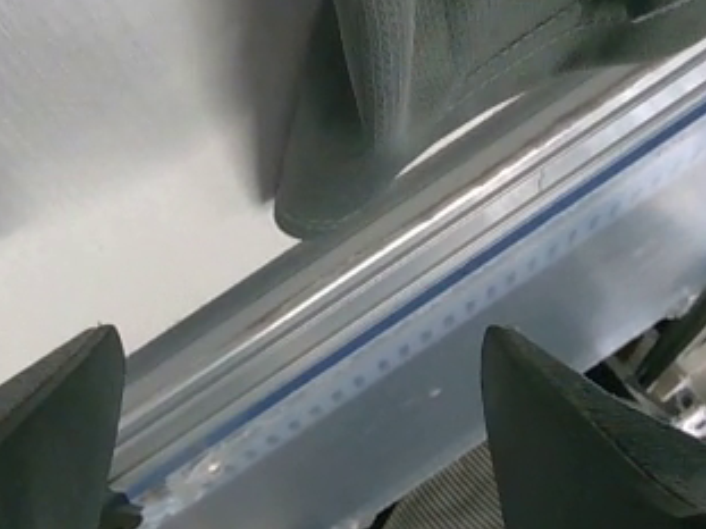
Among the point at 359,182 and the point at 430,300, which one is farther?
the point at 430,300

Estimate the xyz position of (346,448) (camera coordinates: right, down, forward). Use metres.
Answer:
(-0.007, 0.099, 0.478)

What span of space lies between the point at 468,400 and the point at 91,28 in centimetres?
47.1

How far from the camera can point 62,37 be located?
0.424 ft

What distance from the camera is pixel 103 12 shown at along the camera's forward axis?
130 millimetres

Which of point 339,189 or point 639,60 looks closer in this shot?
point 339,189

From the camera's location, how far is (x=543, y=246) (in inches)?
14.67

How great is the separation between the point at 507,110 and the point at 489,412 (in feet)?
0.401

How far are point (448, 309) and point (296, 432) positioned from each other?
0.280ft

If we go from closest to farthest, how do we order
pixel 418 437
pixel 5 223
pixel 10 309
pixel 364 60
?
pixel 364 60 → pixel 5 223 → pixel 10 309 → pixel 418 437

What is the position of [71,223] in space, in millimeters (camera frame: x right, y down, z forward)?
(-56, -8, 170)

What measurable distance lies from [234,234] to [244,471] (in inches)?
7.87

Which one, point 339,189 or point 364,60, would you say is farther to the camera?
point 339,189

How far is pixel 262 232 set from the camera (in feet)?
0.728

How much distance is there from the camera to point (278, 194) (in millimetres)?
200

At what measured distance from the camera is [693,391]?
1039 millimetres

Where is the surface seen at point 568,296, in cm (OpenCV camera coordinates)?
(11.3, 1.7, 48.8)

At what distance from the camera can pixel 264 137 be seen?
185 mm

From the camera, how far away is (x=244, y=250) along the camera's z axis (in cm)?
22.3

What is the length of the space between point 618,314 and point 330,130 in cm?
51.4

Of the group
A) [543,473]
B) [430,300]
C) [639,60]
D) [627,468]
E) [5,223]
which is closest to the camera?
[627,468]

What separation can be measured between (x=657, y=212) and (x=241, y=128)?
31.8 cm

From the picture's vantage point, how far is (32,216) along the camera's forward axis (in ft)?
0.528
